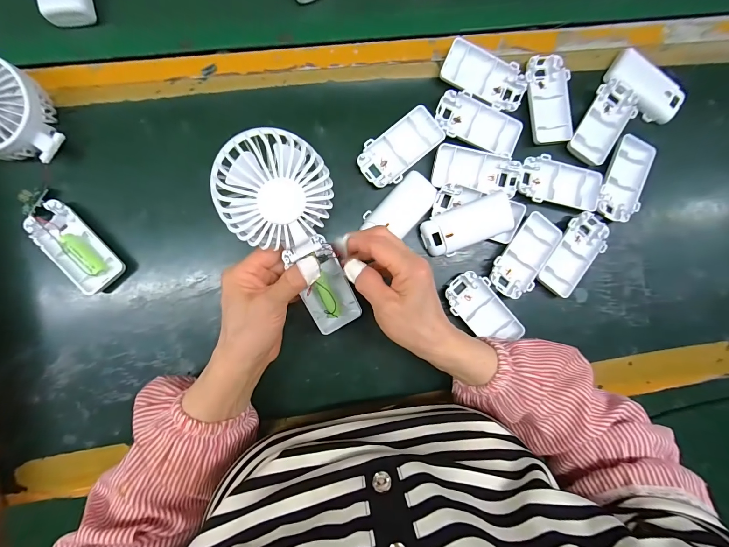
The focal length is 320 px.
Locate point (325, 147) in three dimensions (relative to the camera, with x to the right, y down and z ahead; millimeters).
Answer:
(-42, -136, 348)

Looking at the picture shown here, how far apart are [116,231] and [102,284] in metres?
0.056

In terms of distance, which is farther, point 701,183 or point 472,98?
point 701,183

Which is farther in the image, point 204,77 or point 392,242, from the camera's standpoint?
point 204,77

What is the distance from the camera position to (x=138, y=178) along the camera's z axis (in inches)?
13.23

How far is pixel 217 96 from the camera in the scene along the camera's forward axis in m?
0.334

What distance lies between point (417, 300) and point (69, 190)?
369mm

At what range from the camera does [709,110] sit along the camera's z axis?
399 millimetres

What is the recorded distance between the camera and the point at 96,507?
0.854 ft

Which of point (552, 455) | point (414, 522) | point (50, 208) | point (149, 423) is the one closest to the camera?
point (414, 522)

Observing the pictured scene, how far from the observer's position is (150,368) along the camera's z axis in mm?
334

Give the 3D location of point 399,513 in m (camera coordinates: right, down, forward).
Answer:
(0.021, 0.143, 0.193)

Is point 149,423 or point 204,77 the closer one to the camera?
point 149,423

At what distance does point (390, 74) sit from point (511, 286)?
0.269m

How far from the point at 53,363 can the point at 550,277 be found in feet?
1.745

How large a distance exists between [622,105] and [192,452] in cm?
56.2

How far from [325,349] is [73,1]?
430 millimetres

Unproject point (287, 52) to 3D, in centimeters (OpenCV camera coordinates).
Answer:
(-8.3, -24.0, 34.9)

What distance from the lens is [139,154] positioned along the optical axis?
33.3 cm

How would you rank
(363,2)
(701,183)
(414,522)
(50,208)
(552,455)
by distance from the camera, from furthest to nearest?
(701,183) → (363,2) → (50,208) → (552,455) → (414,522)

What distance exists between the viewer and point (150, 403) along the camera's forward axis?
26.2cm

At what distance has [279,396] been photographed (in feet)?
1.101

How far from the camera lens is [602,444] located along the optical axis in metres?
0.262
